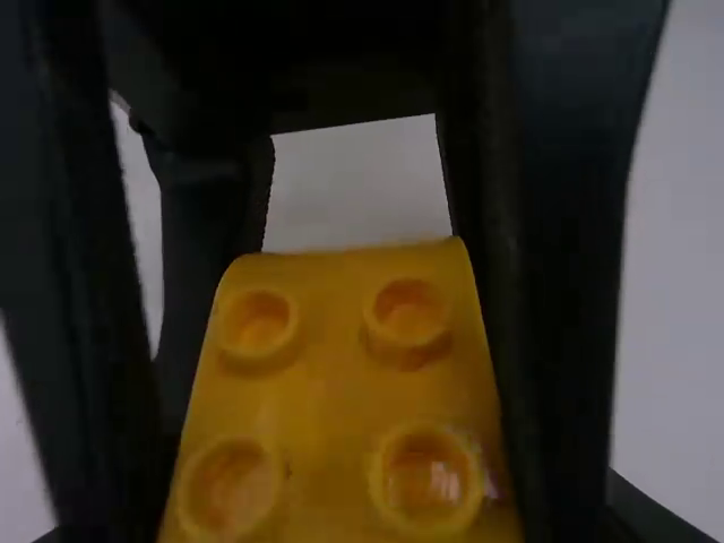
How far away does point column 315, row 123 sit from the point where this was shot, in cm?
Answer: approx. 9.4 cm
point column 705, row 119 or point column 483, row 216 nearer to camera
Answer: point column 483, row 216
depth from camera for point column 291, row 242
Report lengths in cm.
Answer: approx. 14.6 cm
